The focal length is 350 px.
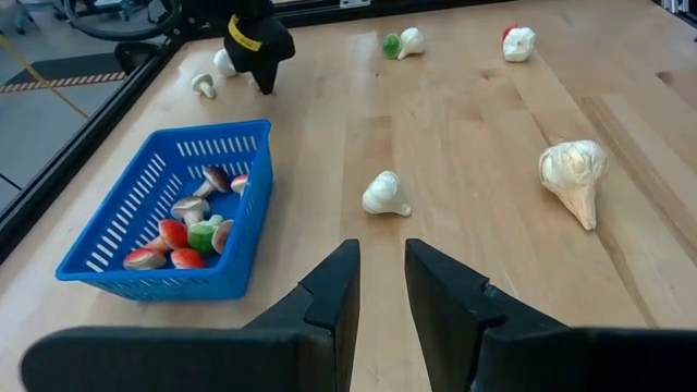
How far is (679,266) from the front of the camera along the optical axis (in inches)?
8.95

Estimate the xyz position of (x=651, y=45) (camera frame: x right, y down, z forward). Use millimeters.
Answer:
(353, -182, 411)

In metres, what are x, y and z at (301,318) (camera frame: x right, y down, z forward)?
(-0.009, 0.020, 0.060)

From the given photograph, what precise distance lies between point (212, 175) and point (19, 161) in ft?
7.960

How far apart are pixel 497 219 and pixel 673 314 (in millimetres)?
114

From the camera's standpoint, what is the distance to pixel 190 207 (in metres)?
0.289

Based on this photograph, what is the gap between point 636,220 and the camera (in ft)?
0.833

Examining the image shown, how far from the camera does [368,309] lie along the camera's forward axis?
0.235 metres

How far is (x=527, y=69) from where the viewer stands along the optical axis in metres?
0.410

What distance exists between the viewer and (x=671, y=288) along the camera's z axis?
0.218 meters

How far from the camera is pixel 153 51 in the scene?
1.786 feet

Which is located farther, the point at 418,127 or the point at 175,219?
the point at 418,127

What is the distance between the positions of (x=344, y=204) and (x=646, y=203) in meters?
0.231

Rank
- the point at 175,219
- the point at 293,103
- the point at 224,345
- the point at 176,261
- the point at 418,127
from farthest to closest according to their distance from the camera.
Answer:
the point at 293,103 → the point at 418,127 → the point at 175,219 → the point at 176,261 → the point at 224,345

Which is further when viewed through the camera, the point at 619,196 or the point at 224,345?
the point at 619,196

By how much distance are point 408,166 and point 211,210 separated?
7.08 inches

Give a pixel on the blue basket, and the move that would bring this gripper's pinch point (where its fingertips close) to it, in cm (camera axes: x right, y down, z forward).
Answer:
(130, 228), offset (-18.1, 0.3, 16.2)

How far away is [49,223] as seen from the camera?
1.096 feet
